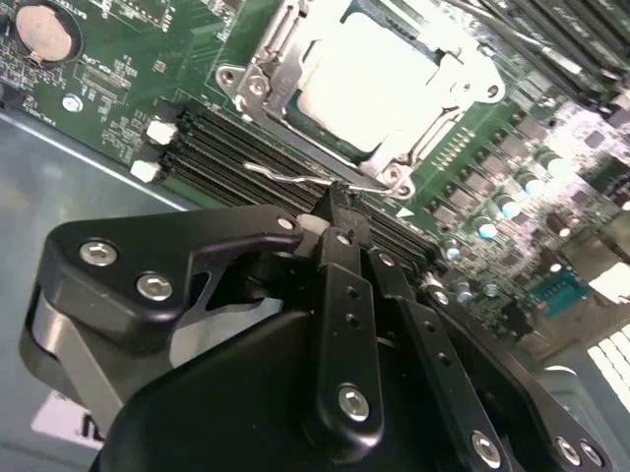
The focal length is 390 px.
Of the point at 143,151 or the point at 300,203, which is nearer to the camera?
the point at 143,151

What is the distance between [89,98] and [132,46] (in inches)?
1.25

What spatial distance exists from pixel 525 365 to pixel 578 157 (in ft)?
0.367

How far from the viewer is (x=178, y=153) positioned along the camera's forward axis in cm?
17.3

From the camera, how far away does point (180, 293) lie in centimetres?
7.2

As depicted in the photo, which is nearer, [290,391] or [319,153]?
[290,391]

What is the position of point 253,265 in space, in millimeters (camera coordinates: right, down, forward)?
(-16, 8, 106)

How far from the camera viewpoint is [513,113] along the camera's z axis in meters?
0.165

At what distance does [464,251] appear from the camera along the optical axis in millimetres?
205

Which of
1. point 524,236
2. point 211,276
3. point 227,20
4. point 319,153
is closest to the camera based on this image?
point 211,276

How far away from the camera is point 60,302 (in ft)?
0.221

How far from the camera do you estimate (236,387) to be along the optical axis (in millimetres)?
63

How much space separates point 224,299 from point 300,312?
0.027 metres

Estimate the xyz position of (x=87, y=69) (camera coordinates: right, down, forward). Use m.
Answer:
(-0.093, -0.068, 0.160)

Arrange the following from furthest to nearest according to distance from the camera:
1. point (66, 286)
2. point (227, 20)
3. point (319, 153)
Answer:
point (319, 153) > point (227, 20) > point (66, 286)

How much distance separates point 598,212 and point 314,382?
0.192 m

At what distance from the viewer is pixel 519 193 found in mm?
185

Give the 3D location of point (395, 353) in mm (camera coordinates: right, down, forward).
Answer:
(19, 27, 90)

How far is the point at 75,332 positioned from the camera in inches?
2.63

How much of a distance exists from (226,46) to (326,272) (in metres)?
0.108

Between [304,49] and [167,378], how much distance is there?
12.8cm

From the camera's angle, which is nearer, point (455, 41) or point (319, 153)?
point (455, 41)

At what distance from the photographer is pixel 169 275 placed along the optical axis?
7.4 centimetres
